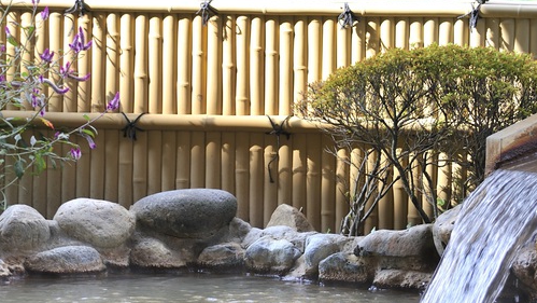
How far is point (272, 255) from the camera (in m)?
7.527
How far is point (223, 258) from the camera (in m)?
7.672
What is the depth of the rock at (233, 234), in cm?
794.3
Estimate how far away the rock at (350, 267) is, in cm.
718.0
